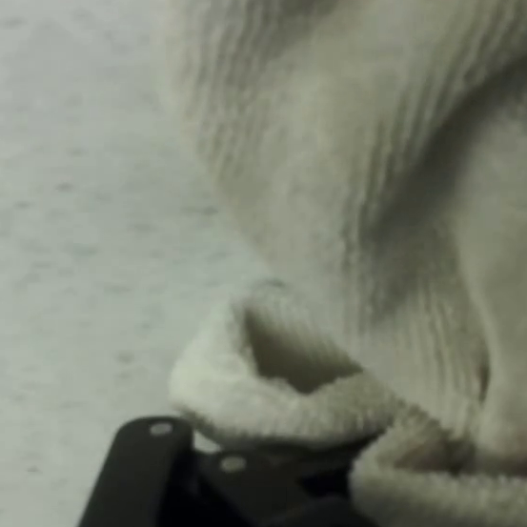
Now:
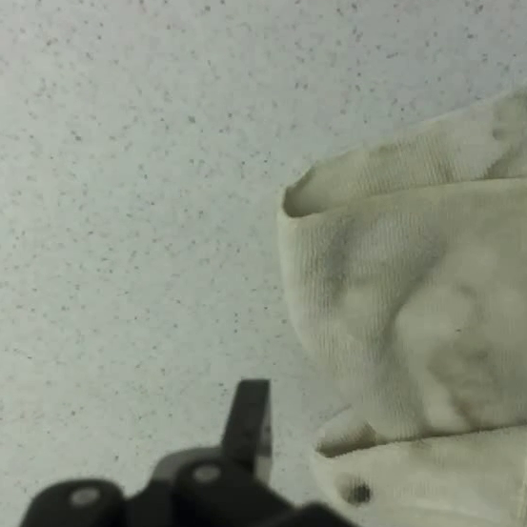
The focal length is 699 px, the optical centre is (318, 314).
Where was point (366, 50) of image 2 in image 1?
out of view
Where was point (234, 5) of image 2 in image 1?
out of view
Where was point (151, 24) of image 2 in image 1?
out of view
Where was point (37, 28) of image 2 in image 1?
out of view
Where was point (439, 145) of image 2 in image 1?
out of view
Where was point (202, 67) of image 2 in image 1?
out of view
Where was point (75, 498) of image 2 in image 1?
on the gripper
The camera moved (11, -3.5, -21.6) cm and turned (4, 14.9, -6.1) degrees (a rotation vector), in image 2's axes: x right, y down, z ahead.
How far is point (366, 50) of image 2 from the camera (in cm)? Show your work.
Match in image 1: out of view, so can't triangulate
Depth by eye ≈ 28.5 cm
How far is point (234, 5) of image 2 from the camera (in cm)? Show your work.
Match in image 1: out of view, so can't triangulate
Depth by eye ≈ 27.7 cm
